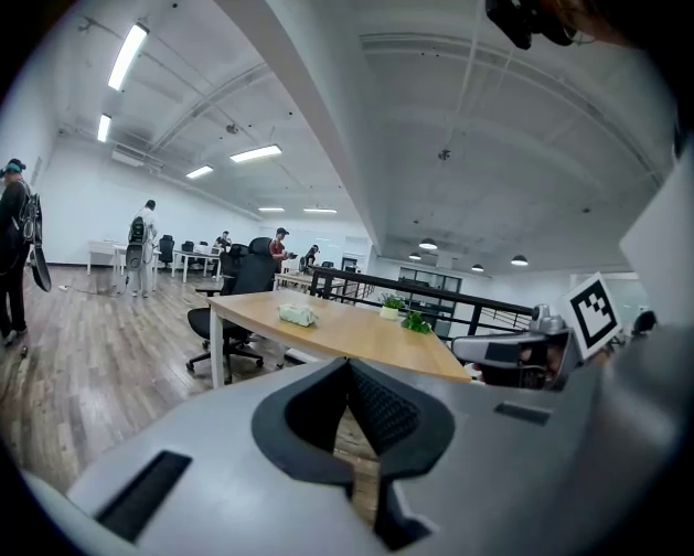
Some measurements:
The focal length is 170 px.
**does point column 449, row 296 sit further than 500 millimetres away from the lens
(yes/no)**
yes

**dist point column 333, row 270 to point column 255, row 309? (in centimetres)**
88.4 centimetres

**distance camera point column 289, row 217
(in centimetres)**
626.2 centimetres

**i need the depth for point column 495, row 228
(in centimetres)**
432.2 centimetres

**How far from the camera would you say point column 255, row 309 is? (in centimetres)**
76.6 centimetres

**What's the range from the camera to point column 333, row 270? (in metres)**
1.552 metres

